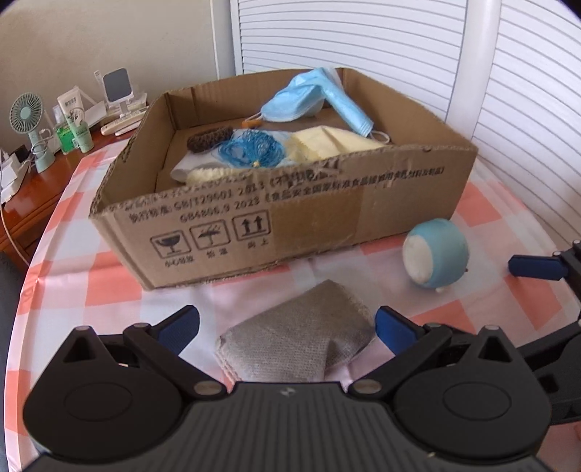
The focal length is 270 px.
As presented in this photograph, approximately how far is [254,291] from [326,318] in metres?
0.06

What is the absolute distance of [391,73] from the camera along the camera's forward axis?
1.358 ft

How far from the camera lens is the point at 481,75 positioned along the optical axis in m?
0.25

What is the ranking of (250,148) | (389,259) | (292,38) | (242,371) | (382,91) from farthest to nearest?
(292,38), (382,91), (250,148), (389,259), (242,371)

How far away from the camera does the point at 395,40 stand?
14.17 inches

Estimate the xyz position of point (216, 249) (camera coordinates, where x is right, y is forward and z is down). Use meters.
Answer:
(-0.043, 0.159, 0.003)

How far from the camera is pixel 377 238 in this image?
194 millimetres

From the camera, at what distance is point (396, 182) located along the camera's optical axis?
15.4 cm

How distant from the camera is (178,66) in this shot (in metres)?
0.70

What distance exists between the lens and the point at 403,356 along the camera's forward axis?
7.1 centimetres

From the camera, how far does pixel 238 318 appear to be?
0.17 m

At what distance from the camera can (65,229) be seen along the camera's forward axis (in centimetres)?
22.1

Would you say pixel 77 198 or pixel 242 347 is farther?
pixel 77 198

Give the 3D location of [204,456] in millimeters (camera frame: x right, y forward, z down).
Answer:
(-16, 37, 40)

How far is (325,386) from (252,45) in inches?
35.89

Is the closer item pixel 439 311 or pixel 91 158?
pixel 439 311

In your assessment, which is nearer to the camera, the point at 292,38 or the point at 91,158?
the point at 91,158

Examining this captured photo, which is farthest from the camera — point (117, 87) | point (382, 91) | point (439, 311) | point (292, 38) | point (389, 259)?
point (292, 38)

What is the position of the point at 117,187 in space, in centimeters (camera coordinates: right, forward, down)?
(-11.2, 15.0, -3.7)

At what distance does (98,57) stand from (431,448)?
3.162 ft

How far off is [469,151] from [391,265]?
0.333ft

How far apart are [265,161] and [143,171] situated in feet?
0.35

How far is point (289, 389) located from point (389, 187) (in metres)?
0.14
